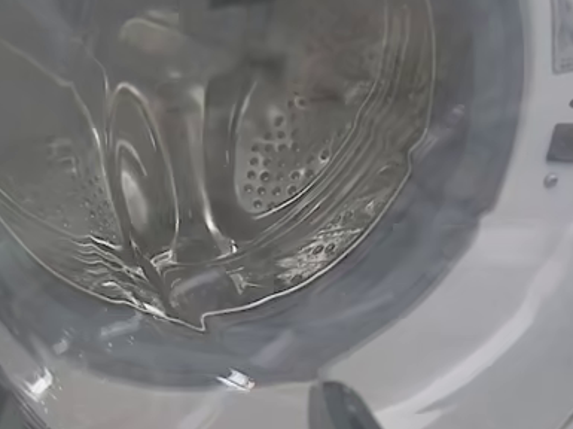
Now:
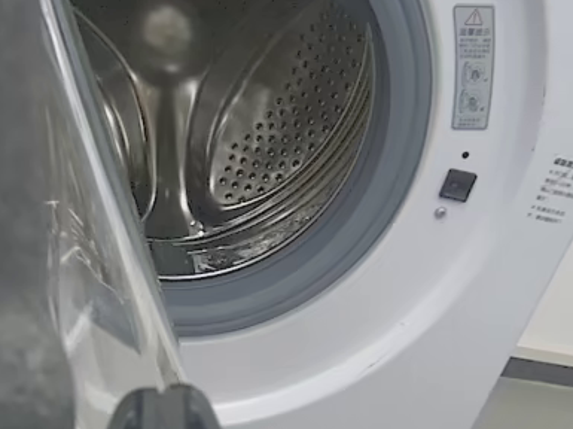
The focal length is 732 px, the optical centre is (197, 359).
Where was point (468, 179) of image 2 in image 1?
out of view
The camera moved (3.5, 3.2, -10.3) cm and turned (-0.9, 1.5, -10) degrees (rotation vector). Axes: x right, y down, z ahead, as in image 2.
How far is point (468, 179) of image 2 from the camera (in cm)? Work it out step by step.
Same point in image 1: out of view, so can't triangulate
Depth by eye ≈ 52.4 cm
